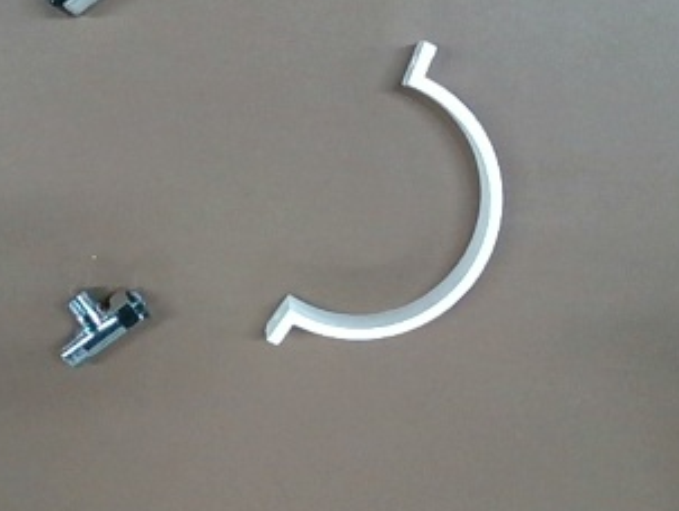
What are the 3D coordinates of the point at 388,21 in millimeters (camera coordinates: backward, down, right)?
(-502, -133, 27)

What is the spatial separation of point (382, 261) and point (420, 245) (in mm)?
24

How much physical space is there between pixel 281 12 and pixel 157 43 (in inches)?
2.87

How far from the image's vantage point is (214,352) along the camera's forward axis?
536mm

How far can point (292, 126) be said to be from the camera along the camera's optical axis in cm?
51.0

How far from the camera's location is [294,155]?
1.685 feet

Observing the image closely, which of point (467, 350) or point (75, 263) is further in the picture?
point (467, 350)

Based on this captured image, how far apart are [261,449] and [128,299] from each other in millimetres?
130

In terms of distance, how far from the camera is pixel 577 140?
52.7 centimetres

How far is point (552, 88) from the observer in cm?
51.9

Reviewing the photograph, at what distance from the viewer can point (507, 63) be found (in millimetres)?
513

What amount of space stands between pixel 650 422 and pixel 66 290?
1.228ft

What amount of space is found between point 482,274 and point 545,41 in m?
0.140

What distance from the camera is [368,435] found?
1.824 ft

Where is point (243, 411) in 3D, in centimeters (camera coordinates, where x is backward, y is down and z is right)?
(-54.5, 9.8, -6.2)

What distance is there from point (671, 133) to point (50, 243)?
0.372m

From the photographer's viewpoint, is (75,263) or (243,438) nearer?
(75,263)

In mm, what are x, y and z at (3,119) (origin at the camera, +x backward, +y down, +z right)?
(-493, -80, -198)

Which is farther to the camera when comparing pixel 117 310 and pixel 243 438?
pixel 243 438

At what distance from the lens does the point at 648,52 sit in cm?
52.0

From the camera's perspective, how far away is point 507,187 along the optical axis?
20.83 inches
